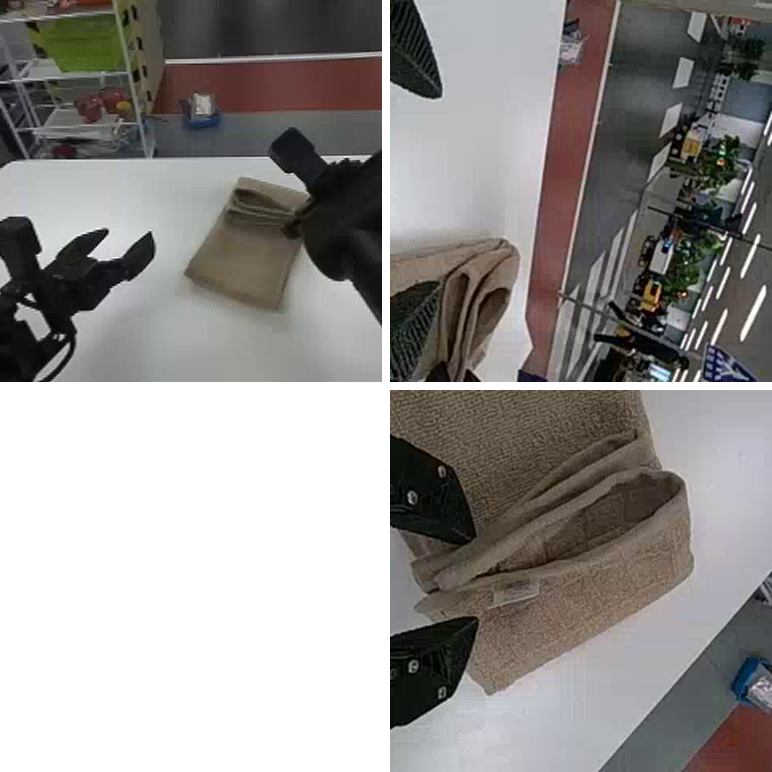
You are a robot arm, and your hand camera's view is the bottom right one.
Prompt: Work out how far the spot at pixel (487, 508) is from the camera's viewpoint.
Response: 9 in

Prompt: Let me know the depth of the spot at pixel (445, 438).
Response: 8 in

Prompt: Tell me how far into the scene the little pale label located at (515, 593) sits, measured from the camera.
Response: 8 in

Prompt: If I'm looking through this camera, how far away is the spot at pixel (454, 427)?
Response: 8 in

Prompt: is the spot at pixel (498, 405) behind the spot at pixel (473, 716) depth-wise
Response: no

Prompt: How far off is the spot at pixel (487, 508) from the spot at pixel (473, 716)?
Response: 6 in

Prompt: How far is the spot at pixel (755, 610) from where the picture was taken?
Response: 66 in

